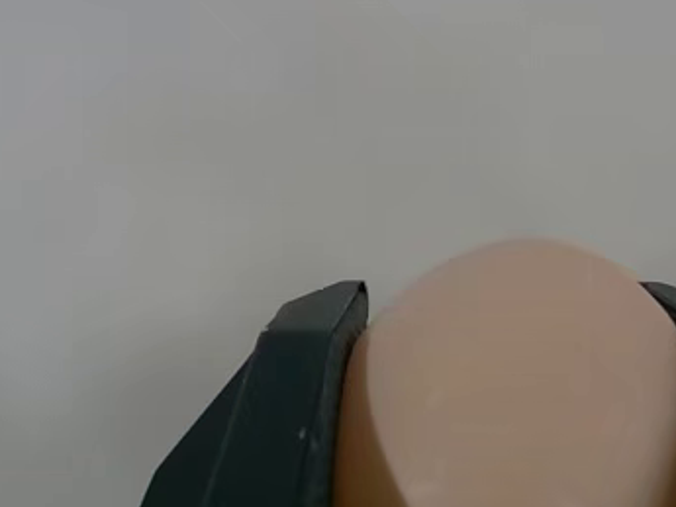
- Does the egg at (x=518, y=472) lie beyond 2in of the camera? Write 1 for yes and 0 for no. (Use 'null' if it's out of view.)
- 1
